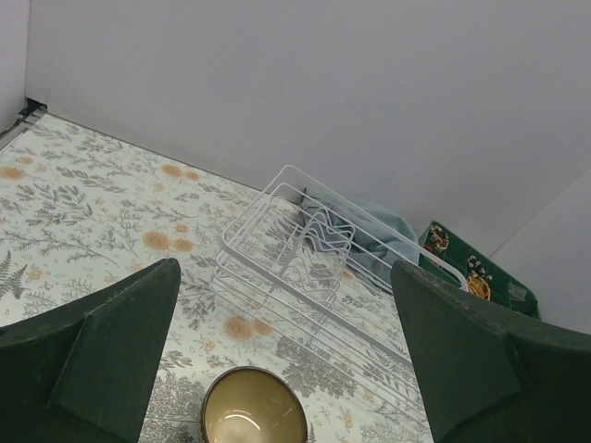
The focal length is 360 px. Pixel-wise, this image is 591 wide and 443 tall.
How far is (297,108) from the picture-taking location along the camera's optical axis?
0.736 metres

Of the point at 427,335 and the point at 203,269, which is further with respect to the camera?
the point at 203,269

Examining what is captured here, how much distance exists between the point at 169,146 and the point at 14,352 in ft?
2.439

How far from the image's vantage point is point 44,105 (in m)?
0.670

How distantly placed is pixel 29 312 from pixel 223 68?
50.4 cm

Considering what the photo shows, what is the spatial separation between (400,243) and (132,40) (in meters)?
0.629

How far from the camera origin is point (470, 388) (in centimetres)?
8.8

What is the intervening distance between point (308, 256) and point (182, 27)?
46.4cm

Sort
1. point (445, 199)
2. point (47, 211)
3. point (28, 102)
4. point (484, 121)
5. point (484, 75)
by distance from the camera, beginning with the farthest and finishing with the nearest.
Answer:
point (445, 199), point (484, 121), point (484, 75), point (28, 102), point (47, 211)

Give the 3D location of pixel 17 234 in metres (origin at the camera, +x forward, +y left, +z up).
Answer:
(0.440, 0.346, -0.016)

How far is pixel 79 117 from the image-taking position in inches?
27.13

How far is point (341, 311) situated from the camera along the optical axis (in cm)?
62.6

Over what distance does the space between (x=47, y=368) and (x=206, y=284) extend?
0.473 meters

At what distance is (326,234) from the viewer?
0.725m

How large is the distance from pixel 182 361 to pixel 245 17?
0.557 metres

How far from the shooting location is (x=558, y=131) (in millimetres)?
833

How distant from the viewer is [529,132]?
82.9cm

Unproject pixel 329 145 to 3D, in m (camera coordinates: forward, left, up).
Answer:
(0.795, -0.073, 0.166)

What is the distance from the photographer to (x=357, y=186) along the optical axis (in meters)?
0.873

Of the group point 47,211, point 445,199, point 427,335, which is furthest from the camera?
point 445,199

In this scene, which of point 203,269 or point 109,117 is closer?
point 203,269

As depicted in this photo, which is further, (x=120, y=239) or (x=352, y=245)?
(x=352, y=245)

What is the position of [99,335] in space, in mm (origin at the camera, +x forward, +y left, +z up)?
(87, 48, -28)
